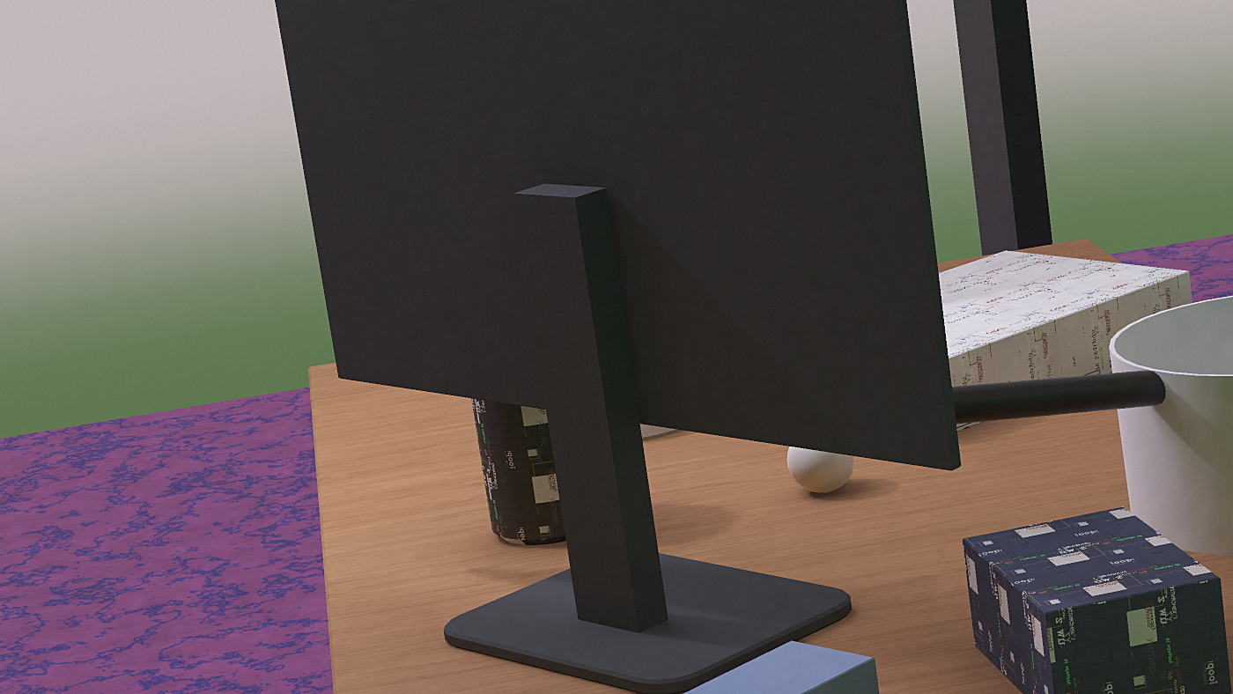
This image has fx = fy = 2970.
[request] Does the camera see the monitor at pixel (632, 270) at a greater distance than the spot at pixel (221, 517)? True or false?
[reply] False.
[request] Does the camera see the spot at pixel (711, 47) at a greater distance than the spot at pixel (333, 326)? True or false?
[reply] False.
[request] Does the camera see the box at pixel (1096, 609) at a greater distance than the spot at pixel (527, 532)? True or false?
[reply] False.
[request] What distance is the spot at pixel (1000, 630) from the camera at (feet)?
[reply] 5.4 feet.
